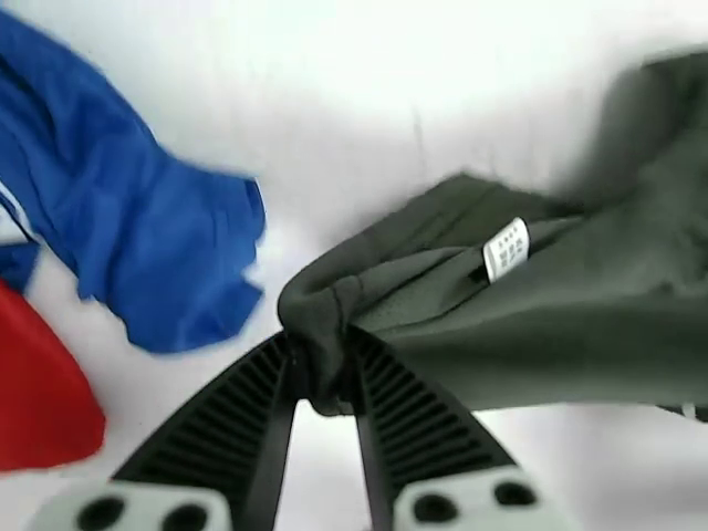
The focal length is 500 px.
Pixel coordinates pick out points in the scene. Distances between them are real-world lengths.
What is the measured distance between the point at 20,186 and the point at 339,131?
135 mm

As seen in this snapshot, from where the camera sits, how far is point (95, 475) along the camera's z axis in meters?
0.274

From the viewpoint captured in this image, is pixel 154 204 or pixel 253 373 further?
pixel 154 204

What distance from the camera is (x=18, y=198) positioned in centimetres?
20.9

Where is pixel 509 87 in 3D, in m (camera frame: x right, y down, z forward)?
(0.066, -0.076, 0.213)

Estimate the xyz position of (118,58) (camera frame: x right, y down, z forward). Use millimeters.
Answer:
(-100, -89, 215)

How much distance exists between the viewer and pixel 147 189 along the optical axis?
0.215 meters

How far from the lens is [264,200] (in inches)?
9.04

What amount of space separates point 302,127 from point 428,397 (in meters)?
0.153

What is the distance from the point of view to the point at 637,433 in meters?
0.260

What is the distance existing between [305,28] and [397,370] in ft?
0.525

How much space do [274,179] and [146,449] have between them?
6.20 inches

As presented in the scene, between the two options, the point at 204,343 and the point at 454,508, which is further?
the point at 204,343

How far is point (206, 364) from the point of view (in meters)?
0.253

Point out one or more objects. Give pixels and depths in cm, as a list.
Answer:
- blue shirt (123,221): 21.8 cm

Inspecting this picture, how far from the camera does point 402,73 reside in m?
0.213

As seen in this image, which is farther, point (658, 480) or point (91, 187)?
point (658, 480)

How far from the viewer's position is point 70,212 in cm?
21.0
